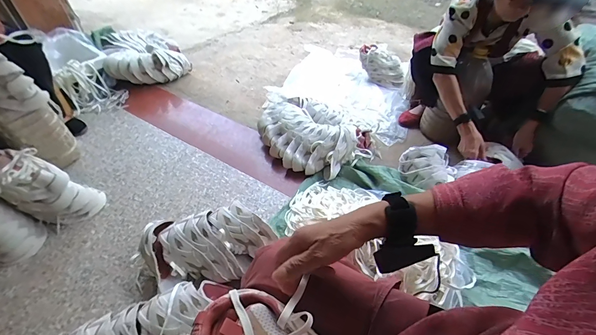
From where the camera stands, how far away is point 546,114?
1092 millimetres

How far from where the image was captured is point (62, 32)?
1.657 metres

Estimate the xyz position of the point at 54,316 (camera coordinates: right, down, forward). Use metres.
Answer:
(-0.637, 0.390, 0.809)

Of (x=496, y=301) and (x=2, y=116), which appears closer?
(x=496, y=301)

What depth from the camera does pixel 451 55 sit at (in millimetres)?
1192

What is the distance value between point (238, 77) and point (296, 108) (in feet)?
2.313

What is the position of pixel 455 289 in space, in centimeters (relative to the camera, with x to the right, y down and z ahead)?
(39.9, 30.9, 78.0)

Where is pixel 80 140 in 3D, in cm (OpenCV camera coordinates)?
(-92.5, -11.7, 131.2)

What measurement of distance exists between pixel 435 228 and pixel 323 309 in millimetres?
175

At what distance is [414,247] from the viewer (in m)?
0.387

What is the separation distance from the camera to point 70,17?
182.3 cm

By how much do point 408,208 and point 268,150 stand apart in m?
0.886

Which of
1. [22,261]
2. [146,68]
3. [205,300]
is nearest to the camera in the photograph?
[205,300]

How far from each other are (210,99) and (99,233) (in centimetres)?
82.9

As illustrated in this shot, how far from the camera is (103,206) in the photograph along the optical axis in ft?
3.482

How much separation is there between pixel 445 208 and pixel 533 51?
134.5cm

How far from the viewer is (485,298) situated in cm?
82.1

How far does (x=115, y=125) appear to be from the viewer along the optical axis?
1396mm

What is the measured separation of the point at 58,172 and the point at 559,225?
1.222m

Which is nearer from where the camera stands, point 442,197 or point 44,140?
point 442,197

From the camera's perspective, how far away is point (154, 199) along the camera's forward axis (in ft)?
3.540

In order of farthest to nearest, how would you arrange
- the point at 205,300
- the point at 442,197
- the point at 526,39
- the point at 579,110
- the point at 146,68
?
the point at 146,68
the point at 526,39
the point at 579,110
the point at 205,300
the point at 442,197

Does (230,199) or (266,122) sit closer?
(230,199)
